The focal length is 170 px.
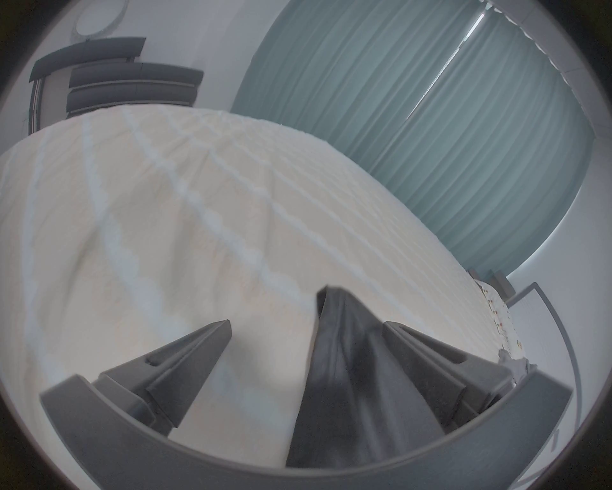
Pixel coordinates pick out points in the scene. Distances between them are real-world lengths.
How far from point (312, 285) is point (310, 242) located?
2.02 inches

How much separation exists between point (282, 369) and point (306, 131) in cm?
159.9

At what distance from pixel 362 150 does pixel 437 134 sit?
1.940 ft

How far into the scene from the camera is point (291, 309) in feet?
0.356

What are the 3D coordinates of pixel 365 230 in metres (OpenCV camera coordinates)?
(0.100, -0.023, 0.267)

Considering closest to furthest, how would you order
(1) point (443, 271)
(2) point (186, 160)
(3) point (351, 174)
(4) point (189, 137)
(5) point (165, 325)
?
1. (5) point (165, 325)
2. (2) point (186, 160)
3. (4) point (189, 137)
4. (1) point (443, 271)
5. (3) point (351, 174)

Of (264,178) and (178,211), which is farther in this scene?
(264,178)

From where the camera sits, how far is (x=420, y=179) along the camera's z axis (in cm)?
104.8

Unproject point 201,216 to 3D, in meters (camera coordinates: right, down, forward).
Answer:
(-0.084, -0.023, 0.119)

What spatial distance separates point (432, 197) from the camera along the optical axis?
41.55 inches

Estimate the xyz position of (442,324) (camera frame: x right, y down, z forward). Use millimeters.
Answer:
(226, 131, 206)

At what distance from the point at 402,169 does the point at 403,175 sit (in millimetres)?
47

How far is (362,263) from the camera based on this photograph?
193 mm

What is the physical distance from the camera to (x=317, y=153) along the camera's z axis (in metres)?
0.533

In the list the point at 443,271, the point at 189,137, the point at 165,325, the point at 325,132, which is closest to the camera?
the point at 165,325

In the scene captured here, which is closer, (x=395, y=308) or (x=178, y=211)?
(x=178, y=211)

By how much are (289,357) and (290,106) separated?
1.738 m

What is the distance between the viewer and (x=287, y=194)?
21.3cm

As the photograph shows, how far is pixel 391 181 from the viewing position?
1159 millimetres

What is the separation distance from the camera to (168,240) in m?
0.091

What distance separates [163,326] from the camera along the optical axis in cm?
6.2

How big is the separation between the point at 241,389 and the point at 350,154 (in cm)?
145.7

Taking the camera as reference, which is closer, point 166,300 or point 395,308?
point 166,300
